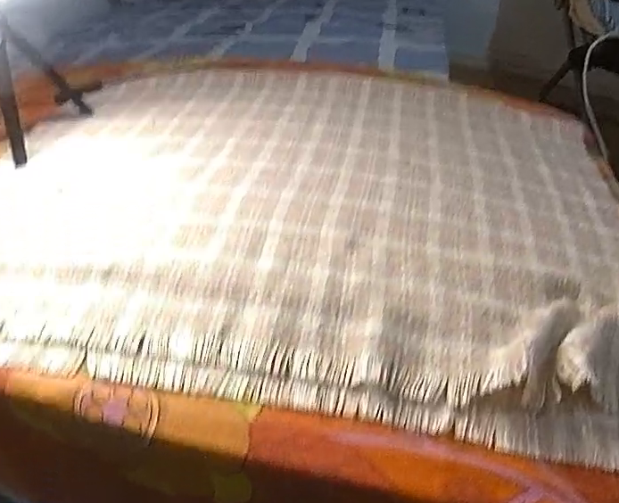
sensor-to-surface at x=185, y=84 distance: 70 centimeters.
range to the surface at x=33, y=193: 48 centimeters.
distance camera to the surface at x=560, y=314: 35 centimeters.
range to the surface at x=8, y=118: 53 centimeters.
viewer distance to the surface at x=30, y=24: 124 centimeters.
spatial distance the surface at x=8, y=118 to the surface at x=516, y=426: 57 centimeters.
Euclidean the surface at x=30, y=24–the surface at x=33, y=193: 104 centimeters.
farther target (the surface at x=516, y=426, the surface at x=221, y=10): The surface at x=221, y=10.
